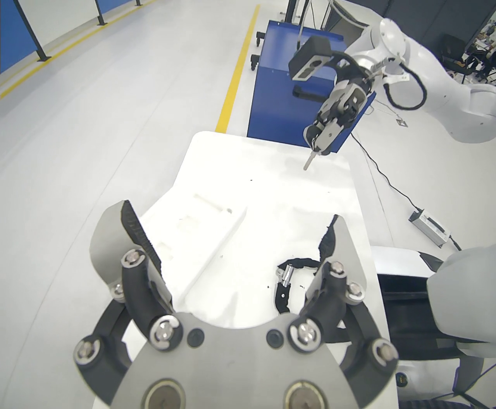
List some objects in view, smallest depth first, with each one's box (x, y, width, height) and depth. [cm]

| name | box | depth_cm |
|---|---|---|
| black curved plastic part | [76, 300, 55, 106] | 5.7 |
| black curved plastic part | [340, 302, 58, 106] | 5.7 |
| black curved plastic part | [122, 258, 50, 81] | 7.0 |
| black curved plastic part | [274, 282, 17, 32] | 41.1 |
| small metal cylinder | [281, 264, 13, 23] | 42.1 |
| black curved plastic part | [277, 258, 43, 12] | 45.9 |
| white power adapter box | [409, 210, 41, 38] | 127.4 |

